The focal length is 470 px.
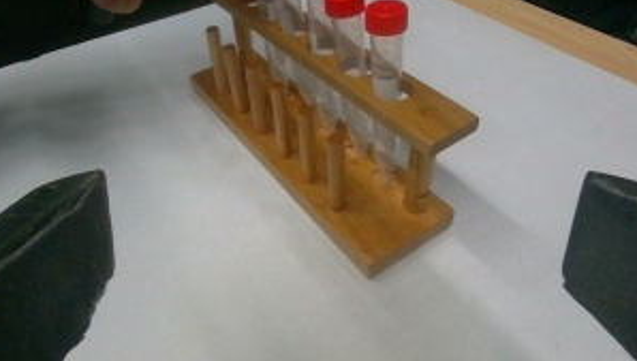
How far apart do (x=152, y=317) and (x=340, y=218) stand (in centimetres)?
12.1

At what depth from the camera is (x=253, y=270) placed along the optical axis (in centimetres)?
27.7

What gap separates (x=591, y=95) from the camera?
1.277 ft

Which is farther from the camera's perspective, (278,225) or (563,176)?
(563,176)

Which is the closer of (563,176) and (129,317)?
(129,317)

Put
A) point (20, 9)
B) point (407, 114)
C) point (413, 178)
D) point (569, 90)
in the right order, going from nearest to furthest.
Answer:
point (407, 114) → point (413, 178) → point (20, 9) → point (569, 90)

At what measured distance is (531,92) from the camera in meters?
0.394

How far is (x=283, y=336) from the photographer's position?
24.8 cm

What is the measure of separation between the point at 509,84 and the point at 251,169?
0.767 ft

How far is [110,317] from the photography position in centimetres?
25.4

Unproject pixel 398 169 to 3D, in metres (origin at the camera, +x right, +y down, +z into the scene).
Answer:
(0.052, -0.007, 0.311)

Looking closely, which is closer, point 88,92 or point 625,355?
point 625,355

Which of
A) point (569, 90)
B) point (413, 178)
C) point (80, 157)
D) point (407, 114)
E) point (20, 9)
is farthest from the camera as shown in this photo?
point (569, 90)

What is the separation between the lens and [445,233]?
0.295 meters

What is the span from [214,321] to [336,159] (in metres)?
0.111

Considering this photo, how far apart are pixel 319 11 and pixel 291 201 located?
0.124 metres

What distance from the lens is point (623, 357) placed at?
0.240m

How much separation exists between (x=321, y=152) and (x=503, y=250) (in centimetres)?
13.0

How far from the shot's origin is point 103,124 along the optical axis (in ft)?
1.238

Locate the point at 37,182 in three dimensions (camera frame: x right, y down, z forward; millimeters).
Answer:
(-207, 2, 329)

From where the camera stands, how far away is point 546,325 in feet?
0.827

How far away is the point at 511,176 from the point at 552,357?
127 mm

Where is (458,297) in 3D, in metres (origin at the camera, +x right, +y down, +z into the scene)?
(0.076, 0.064, 0.263)
